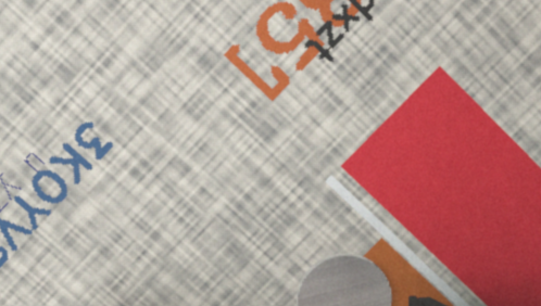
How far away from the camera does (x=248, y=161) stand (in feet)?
0.534

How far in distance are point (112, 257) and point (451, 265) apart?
91mm

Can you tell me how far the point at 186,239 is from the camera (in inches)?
6.50

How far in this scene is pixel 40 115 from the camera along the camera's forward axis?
0.510 ft

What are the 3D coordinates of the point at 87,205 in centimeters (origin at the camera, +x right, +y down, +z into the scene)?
(-4.8, 1.4, 16.1)

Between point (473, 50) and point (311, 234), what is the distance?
6.3 centimetres

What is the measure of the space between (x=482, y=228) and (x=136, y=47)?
103mm

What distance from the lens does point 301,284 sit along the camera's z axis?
0.168 metres

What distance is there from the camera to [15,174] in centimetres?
15.7

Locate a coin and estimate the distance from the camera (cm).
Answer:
(343, 298), 17.0 cm

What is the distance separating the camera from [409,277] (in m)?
0.173

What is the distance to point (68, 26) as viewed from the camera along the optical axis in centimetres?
15.2

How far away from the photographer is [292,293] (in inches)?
6.72

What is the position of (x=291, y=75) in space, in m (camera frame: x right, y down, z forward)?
(0.005, -0.020, 0.160)
